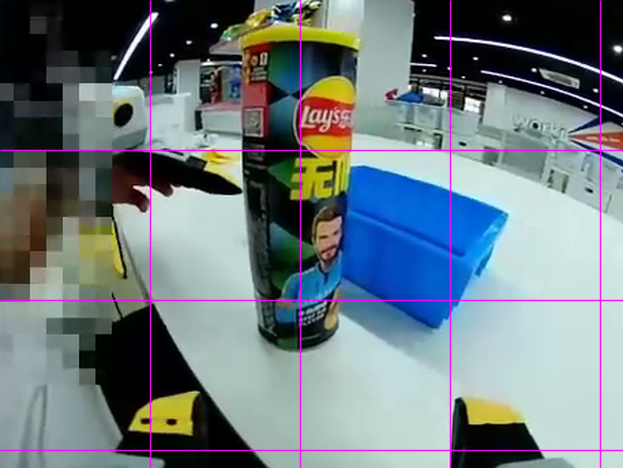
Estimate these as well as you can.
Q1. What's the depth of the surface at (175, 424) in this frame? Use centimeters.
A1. approx. 7.2 cm

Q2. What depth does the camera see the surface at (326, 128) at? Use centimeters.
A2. approx. 14.0 cm

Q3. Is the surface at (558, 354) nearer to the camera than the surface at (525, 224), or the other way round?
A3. the surface at (558, 354)

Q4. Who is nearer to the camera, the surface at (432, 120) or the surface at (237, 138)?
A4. the surface at (237, 138)

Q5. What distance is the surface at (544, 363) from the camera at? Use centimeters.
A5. approx. 16.8 cm

